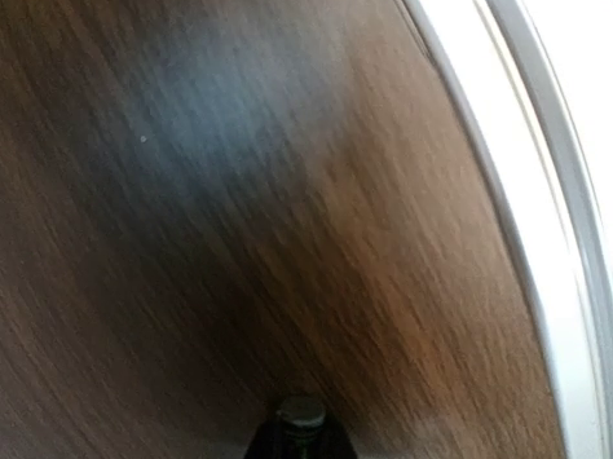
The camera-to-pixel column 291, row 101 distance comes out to 72 mm.
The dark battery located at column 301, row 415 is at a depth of 87 mm.
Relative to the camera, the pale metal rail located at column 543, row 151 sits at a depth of 71 mm.
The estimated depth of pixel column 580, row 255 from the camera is 76 mm.
